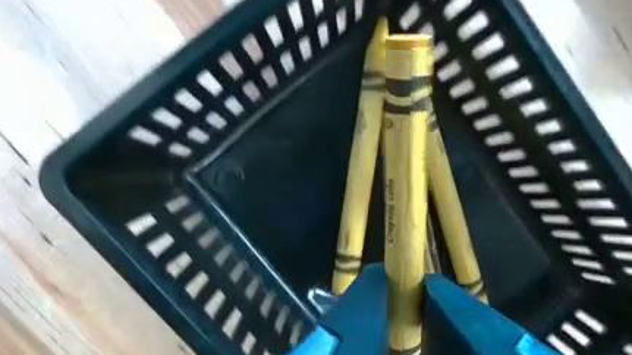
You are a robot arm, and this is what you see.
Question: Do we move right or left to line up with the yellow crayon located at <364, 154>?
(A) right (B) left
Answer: B

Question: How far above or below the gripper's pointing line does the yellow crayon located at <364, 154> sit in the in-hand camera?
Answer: up: 1.7 cm

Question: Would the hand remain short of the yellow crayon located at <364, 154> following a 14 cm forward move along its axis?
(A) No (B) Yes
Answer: A

